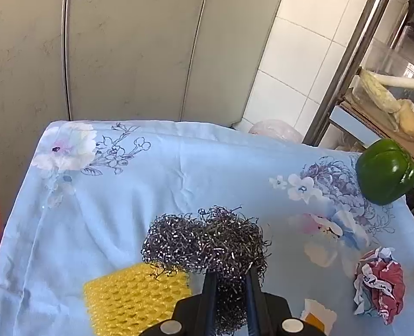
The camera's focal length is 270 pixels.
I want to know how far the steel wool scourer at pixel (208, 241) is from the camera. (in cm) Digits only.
11.6
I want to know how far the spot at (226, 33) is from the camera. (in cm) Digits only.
80.8
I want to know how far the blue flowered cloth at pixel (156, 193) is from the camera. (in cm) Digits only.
25.8
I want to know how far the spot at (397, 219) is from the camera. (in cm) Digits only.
30.3
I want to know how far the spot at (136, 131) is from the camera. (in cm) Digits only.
31.0
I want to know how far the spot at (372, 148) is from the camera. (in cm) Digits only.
31.7
